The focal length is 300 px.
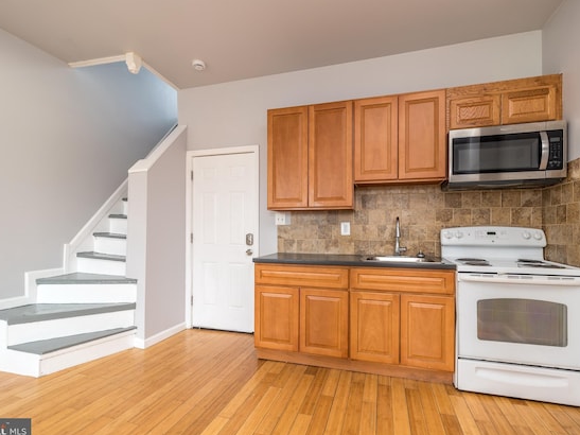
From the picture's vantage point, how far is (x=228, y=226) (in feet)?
11.0

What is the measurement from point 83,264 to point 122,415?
1.99m

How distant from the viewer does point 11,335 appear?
95.1 inches

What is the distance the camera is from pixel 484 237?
8.15 feet

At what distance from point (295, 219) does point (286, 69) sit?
1.55m

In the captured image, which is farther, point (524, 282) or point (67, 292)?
point (67, 292)

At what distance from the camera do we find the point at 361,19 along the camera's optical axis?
7.76 feet

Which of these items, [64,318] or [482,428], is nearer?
[482,428]

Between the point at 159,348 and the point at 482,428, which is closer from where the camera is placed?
the point at 482,428

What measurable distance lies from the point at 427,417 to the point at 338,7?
285cm

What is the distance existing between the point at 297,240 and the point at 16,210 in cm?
260

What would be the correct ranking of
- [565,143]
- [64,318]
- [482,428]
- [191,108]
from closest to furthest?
1. [482,428]
2. [565,143]
3. [64,318]
4. [191,108]

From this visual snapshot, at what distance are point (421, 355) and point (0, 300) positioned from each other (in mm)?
3485

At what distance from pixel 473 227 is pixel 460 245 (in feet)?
0.61

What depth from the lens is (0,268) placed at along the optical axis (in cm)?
267

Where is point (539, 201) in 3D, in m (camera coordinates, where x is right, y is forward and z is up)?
(2.05, 2.43, 0.14)

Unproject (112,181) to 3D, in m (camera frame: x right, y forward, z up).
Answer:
(-2.23, 3.85, 0.45)

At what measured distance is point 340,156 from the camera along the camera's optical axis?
2622mm

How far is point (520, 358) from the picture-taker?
1.98 meters

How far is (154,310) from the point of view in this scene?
302 centimetres

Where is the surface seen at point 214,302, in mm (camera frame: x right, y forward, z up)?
(-838, 3400, -954)

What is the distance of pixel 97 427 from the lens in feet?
5.80

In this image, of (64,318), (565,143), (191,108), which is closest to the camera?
(565,143)
